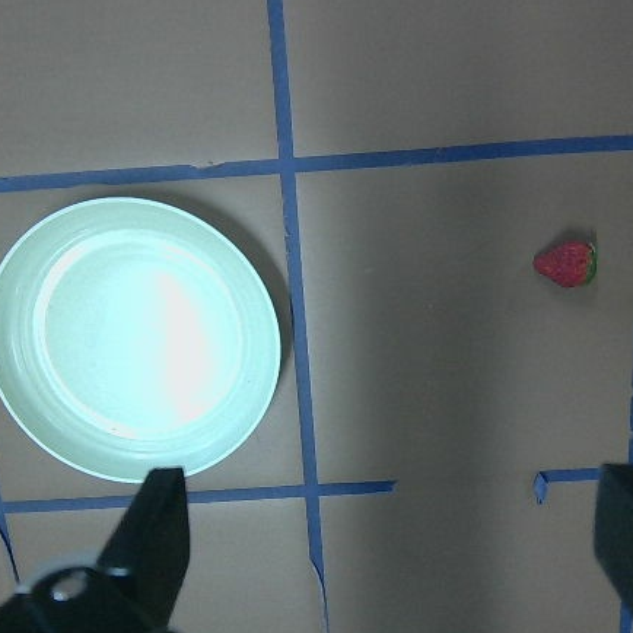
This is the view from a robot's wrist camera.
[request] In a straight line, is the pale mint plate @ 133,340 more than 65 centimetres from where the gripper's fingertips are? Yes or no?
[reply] no
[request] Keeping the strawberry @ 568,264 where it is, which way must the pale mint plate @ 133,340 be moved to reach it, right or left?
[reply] right
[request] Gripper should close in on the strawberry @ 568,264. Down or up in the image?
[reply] up
